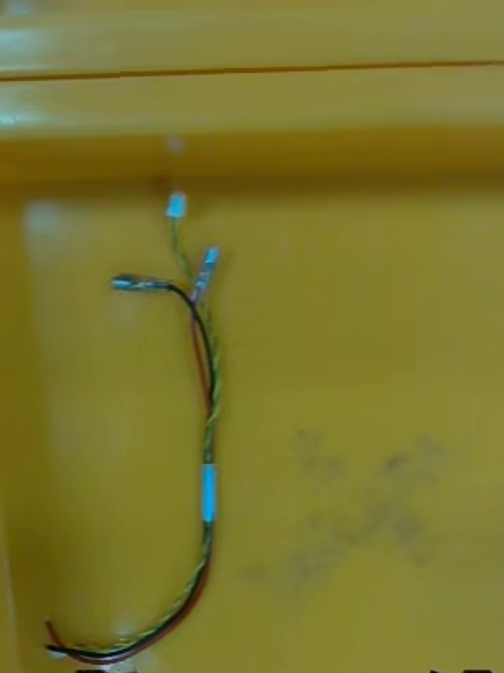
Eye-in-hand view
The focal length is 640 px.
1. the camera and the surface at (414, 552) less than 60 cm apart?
Yes.
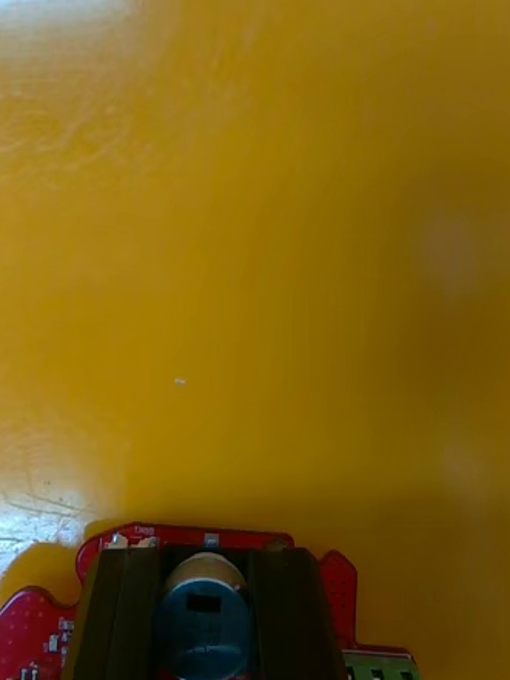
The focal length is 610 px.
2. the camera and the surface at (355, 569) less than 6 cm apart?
No.
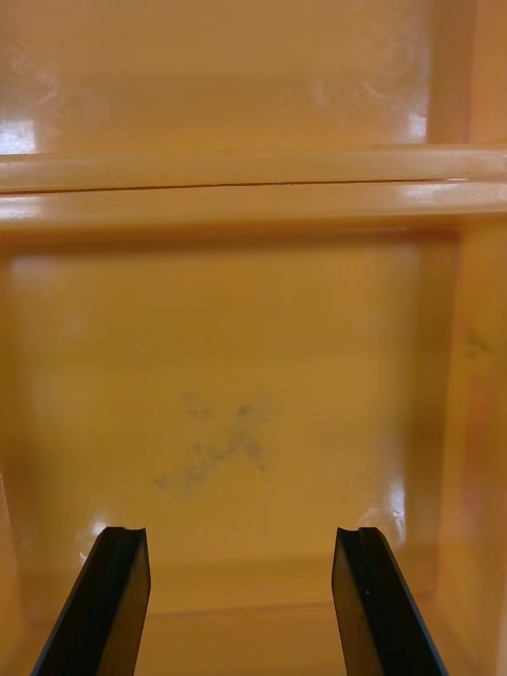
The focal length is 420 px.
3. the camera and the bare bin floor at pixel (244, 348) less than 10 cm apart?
No.
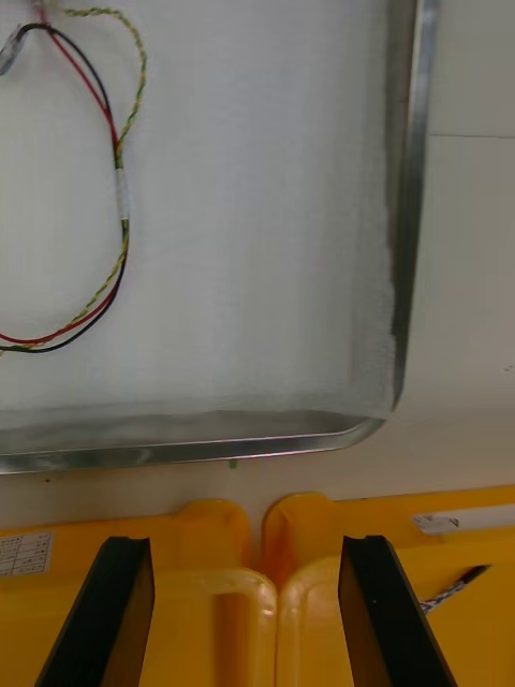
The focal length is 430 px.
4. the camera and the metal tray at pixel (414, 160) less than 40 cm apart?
Yes.
